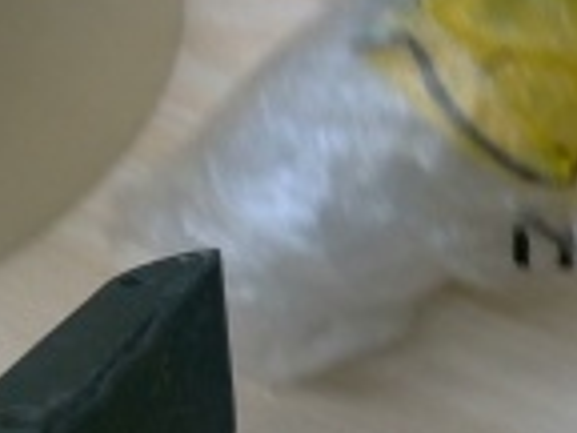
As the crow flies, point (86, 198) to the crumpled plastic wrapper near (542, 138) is 103 millimetres.
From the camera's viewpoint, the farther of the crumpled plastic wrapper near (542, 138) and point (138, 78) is point (138, 78).
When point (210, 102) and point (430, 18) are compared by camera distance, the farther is point (210, 102).
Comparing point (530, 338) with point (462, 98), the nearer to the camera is point (462, 98).
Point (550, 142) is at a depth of 120 millimetres.
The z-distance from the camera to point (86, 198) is 190 millimetres.
